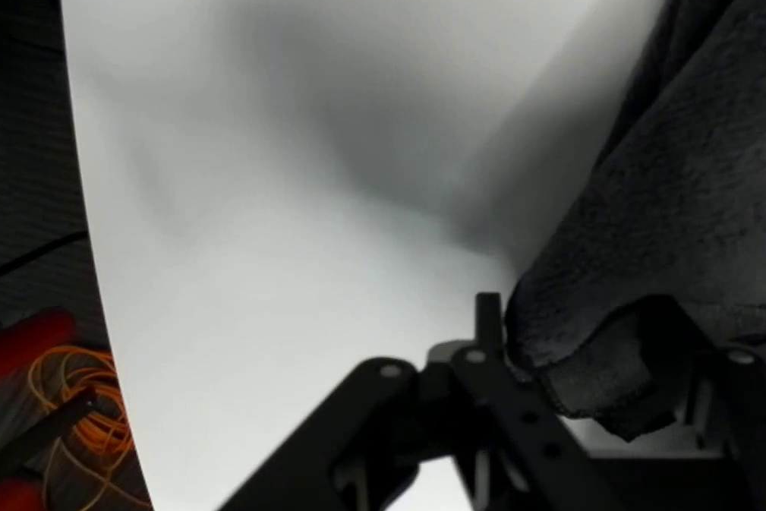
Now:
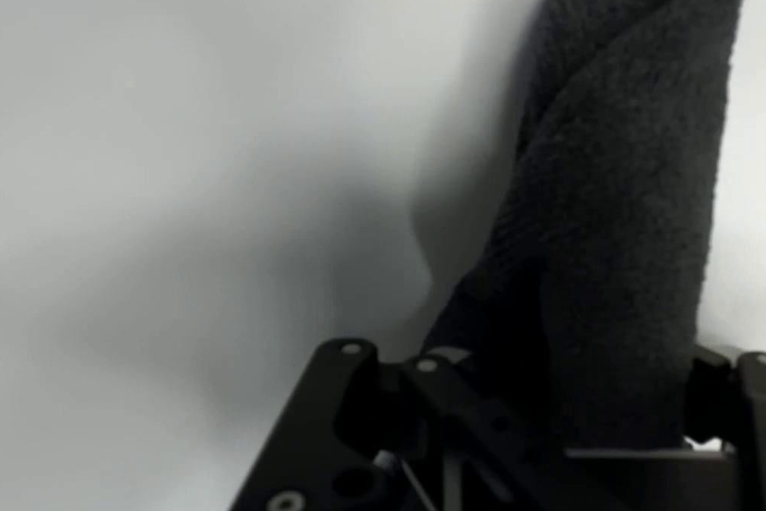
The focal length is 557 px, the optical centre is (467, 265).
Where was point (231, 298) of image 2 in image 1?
[385, 73]
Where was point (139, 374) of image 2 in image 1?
[325, 154]
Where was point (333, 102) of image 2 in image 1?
out of view
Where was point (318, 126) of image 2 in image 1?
out of view
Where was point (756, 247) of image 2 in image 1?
out of view
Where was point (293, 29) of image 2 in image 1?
out of view
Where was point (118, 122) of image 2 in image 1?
out of view
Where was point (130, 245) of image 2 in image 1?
[293, 40]
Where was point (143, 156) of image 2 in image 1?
out of view
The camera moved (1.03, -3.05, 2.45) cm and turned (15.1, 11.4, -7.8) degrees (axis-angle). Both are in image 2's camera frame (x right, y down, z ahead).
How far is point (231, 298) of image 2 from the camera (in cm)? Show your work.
Same point in image 1: (385, 73)
Lens distortion: small
Corrected for the turn = (385, 73) rotated by (-15.1, -11.4, 7.8) degrees = (292, 205)
Disparity in y = 205 − 298 = -93 px
Pixels from centre = 205 − 265 = -60 px
Depth = (focal length × move down − pixels from centre × move ahead) ÷ disparity = (557 × (-3.05) − (-60) × 2.45) ÷ (-93) = (-1698.85 − (-147)) ÷ (-93) = -1551.85 ÷ (-93) = 16.7 cm
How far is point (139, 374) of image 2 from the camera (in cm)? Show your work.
Same point in image 1: (325, 154)
Lens distortion: small
Corrected for the turn = (325, 154) rotated by (-15.1, -11.4, 7.8) degrees = (211, 273)
Disparity in y = 273 − 374 = -101 px
Pixels from centre = 273 − 265 = 8 px
Depth = (focal length × move down − pixels from centre × move ahead) ÷ disparity = (557 × (-3.05) − 8 × 2.45) ÷ (-101) = (-1698.85 − 19.6) ÷ (-101) = -1718.45 ÷ (-101) = 17.0 cm
